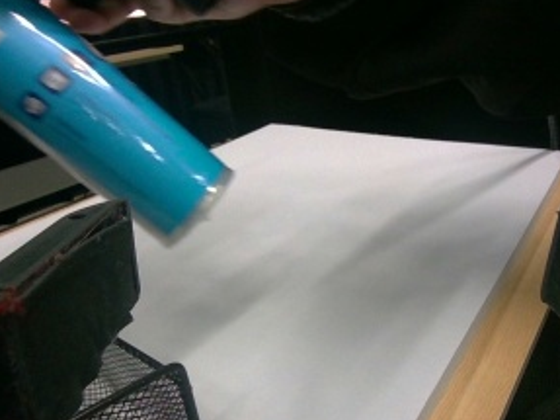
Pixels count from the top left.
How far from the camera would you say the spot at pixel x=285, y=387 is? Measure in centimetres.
26 centimetres.
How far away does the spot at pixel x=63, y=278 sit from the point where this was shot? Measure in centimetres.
7 centimetres.
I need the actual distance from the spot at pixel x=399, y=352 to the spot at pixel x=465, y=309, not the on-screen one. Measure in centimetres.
6 centimetres.
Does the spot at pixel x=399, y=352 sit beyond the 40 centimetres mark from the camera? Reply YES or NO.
NO.
